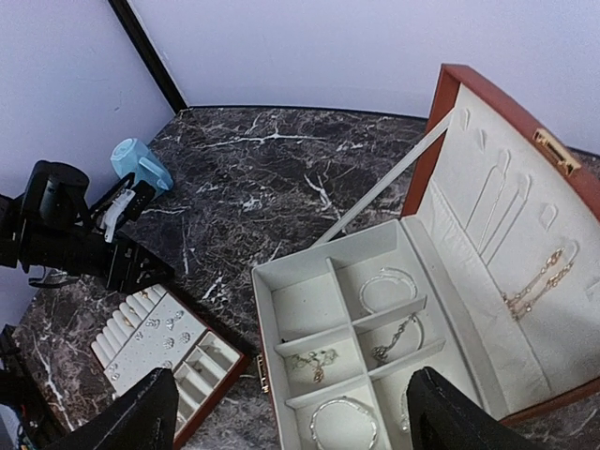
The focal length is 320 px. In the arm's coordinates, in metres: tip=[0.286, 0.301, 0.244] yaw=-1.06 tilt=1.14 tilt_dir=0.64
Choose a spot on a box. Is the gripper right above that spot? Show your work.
Box: pixel (499, 224)
Where the gripper would land: (355, 423)
Offset right in the picture ~ 0.131 m
Offset up in the picture ~ 0.107 m
Picture right, in the arm's axes = (cos(yaw), sin(yaw)) = (cos(-1.06), sin(-1.06)) = (0.489, -0.872)
Picture up, in the arm's axes = (-sin(yaw), cos(yaw)) = (0.872, 0.489)
Move = offset right * picture right + offset up * picture up = 0.131 * (0.489, -0.872) + 0.107 * (0.872, 0.489) = (0.157, -0.062) m
Target = tip + move = (0.286, 0.301) + (0.157, -0.062) = (0.443, 0.239) m
Distance to move = sqrt(0.157**2 + (-0.062)**2) = 0.169 m
Lined up (within 0.02 m)? 0.169 >= 0.02, so no
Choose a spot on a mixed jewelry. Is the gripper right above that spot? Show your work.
Mixed jewelry: pixel (517, 304)
Where the gripper would land: (355, 423)
Offset right in the picture ~ 0.135 m
Offset up in the picture ~ 0.054 m
Picture right, in the arm's axes = (cos(yaw), sin(yaw)) = (cos(-1.06), sin(-1.06)) = (0.489, -0.872)
Picture up, in the arm's axes = (-sin(yaw), cos(yaw)) = (0.872, 0.489)
Move = offset right * picture right + offset up * picture up = 0.135 * (0.489, -0.872) + 0.054 * (0.872, 0.489) = (0.113, -0.091) m
Target = tip + move = (0.286, 0.301) + (0.113, -0.091) = (0.399, 0.210) m
Distance to move = sqrt(0.113**2 + (-0.091)**2) = 0.145 m
Lined up (within 0.02 m)? 0.145 >= 0.02, so no
